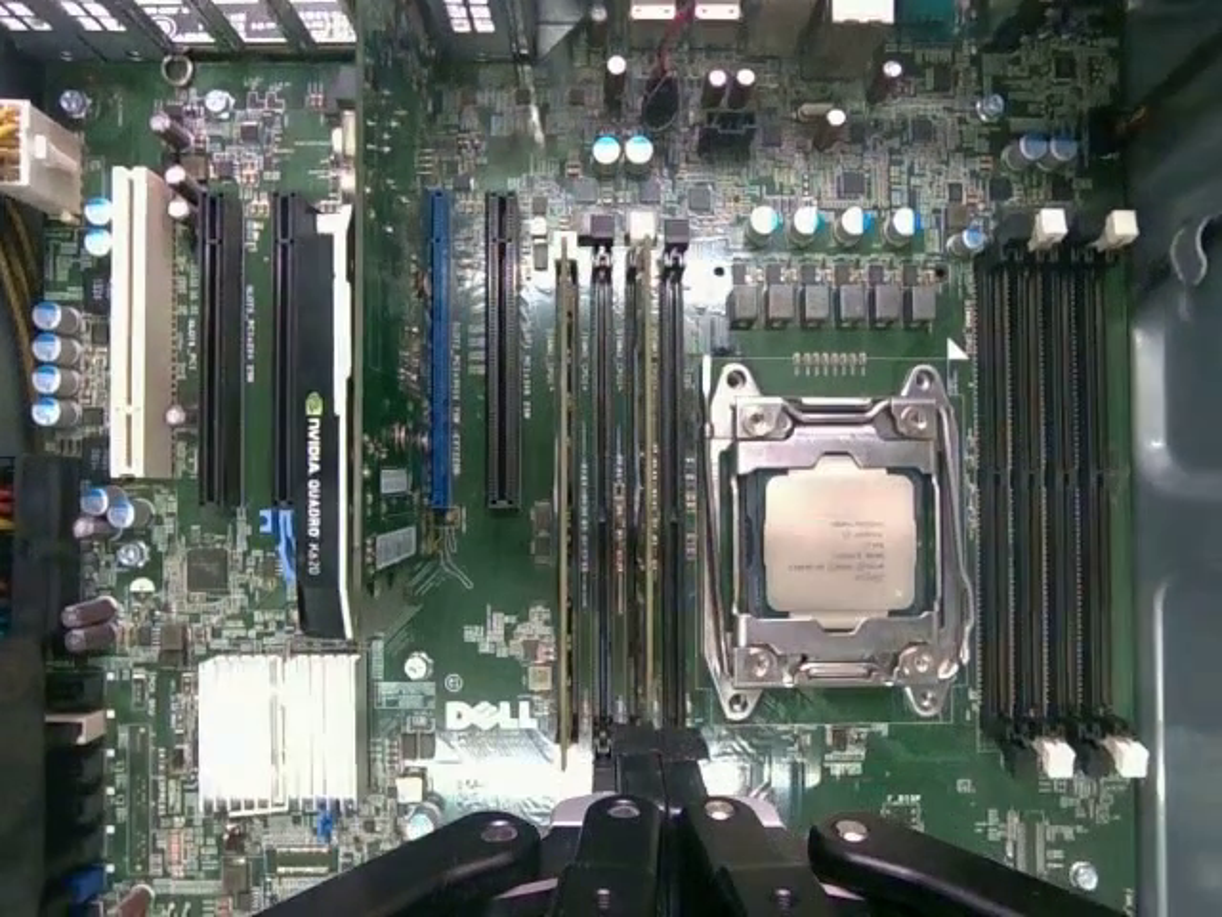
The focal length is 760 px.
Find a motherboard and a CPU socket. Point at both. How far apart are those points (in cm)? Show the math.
Motherboard: pixel (659, 373), depth ≈ 22.1 cm
CPU socket: pixel (837, 587), depth ≈ 21.4 cm
Offset in the image plane ≈ 7.9 cm
Depth offset = 22.1 − 21.4 = 0.7 cm
Total distance = √(offset in the image plane² + depth offset²) = √(7.9² + 0.7²) = 7.9 cm
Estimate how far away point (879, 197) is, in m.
0.224
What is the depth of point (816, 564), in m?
0.214
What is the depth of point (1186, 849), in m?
0.209
